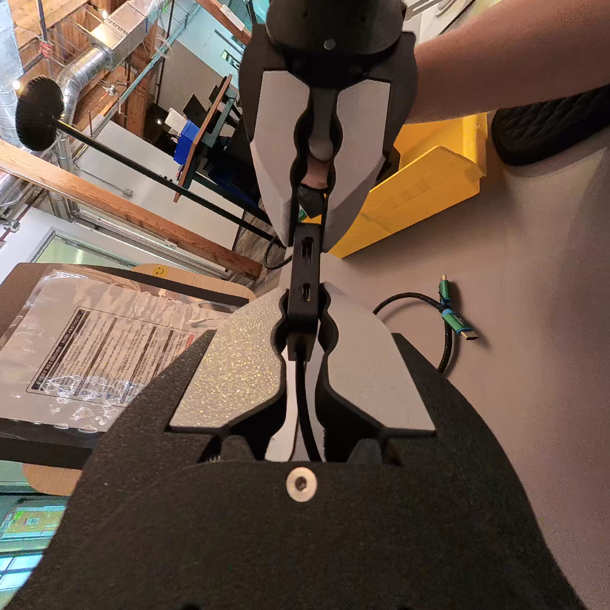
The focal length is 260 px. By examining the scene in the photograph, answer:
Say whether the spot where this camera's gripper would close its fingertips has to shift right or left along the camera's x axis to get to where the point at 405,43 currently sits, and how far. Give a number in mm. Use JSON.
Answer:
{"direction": "right", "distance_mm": 55}

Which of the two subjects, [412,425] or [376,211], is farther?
[376,211]

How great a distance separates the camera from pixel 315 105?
15.6cm

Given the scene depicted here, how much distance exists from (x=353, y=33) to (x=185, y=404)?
18.8 cm

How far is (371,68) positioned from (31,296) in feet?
1.66

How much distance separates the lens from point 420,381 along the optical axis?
0.249ft

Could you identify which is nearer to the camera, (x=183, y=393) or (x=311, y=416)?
(x=183, y=393)

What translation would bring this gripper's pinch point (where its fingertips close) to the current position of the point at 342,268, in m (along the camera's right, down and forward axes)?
(0.077, -0.066, 0.379)

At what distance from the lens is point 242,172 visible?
113.87 inches

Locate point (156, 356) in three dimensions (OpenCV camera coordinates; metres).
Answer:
(-0.230, 0.079, 0.396)

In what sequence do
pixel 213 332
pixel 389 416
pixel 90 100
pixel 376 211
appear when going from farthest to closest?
pixel 90 100, pixel 376 211, pixel 213 332, pixel 389 416

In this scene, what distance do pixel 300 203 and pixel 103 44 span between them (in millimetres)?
5049

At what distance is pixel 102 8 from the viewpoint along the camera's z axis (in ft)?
13.06

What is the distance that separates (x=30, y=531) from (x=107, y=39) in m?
7.77

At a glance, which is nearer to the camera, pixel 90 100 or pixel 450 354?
pixel 450 354

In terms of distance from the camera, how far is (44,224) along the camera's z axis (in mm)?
3229

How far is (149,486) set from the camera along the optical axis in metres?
0.05

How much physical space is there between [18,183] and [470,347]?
150.82 inches

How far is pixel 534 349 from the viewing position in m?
0.22

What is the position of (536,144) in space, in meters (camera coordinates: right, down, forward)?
(0.245, -0.169, 0.271)

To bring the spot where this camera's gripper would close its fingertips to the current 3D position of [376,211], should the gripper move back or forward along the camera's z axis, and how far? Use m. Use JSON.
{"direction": "forward", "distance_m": 0.236}

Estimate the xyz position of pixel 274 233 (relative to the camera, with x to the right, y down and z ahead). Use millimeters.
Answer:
(-417, -983, 3513)

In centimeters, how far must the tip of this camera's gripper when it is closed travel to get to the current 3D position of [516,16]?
25.2

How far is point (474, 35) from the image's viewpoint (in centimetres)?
19.1

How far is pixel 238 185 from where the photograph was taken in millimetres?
2834

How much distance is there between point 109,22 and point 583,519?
19.497 feet

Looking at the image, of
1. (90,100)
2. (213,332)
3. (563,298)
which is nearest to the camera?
(213,332)
